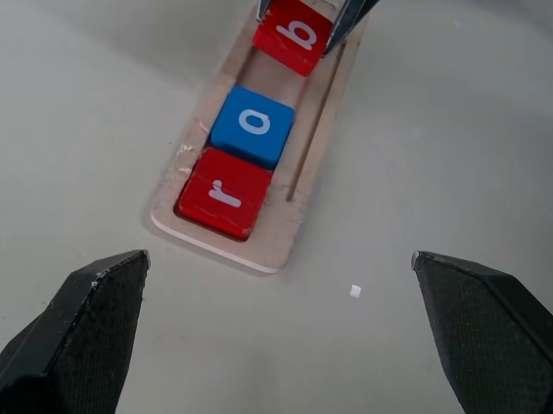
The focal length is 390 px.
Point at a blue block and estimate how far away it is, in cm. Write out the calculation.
Location: (252, 127)
Edges: (220, 113), (285, 141)
Span in the image = √((285 - 220)² + (141 - 113)²) = 71 px
True span ≈ 3.0 cm
Distance = focal length × true span / span in the image = 390 × 3.0 / 71 = 16.5 cm
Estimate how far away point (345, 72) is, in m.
0.191
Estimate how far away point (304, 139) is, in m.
0.173
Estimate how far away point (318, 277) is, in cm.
15.7
